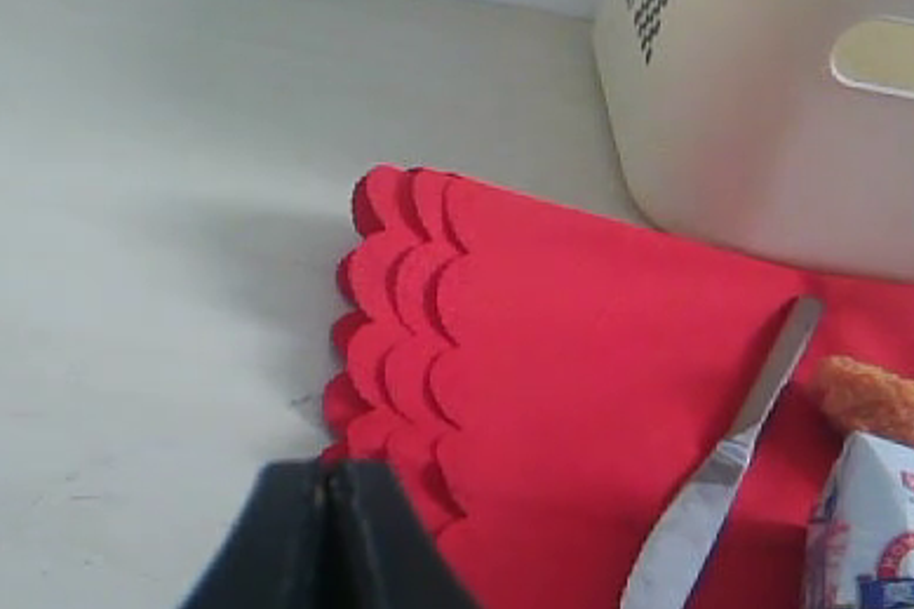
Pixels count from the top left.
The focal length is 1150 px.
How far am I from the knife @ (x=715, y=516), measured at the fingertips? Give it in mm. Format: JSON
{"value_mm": 273}
